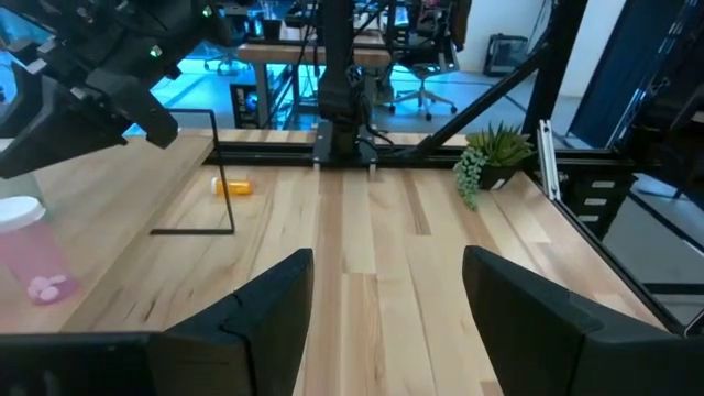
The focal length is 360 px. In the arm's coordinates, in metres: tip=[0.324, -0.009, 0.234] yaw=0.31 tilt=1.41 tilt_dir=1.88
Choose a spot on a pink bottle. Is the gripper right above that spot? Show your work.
Pink bottle: pixel (30, 251)
Spot straight below the gripper: below the picture
Offset right in the picture ≈ -0.190 m
Offset up in the picture ≈ 0.071 m
Picture right, in the arm's axes = (cos(yaw), sin(yaw)) = (cos(0.31), sin(0.31)) = (0.952, 0.305)
Picture up, in the arm's axes = (-sin(yaw), cos(yaw)) = (-0.305, 0.952)
Move = offset right * picture right + offset up * picture up = -0.190 * (0.952, 0.305) + 0.071 * (-0.305, 0.952) = (-0.203, 0.010) m
Target = tip + move = (0.324, -0.009) + (-0.203, 0.010) = (0.121, 0.001) m
Distance to move = sqrt((-0.203)^2 + 0.010^2) = 0.203 m
Lined up (within 0.02 m)? 0.203 >= 0.02, so no
